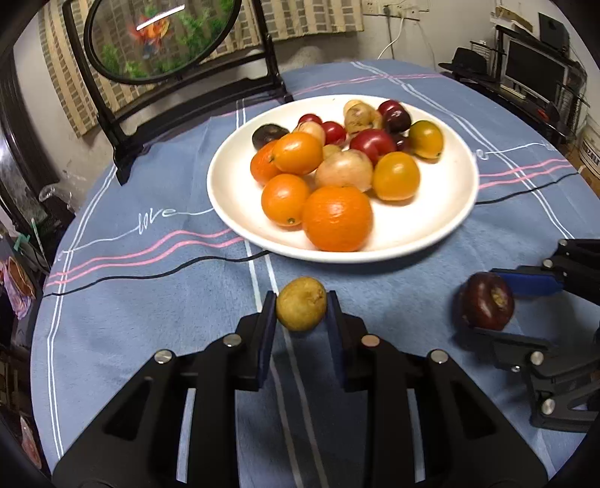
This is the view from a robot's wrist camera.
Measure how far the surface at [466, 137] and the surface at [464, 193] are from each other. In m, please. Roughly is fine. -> About 0.15 m.
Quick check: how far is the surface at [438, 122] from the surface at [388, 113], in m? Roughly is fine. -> About 0.07 m.
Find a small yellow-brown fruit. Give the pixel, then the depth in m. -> [300, 304], 0.10 m
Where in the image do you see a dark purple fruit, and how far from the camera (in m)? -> [486, 302], 0.09 m
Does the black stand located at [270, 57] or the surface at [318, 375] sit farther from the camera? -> The black stand located at [270, 57].
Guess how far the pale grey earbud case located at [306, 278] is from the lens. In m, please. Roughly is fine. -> No pale grey earbud case in this image.
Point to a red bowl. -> Not in frame.
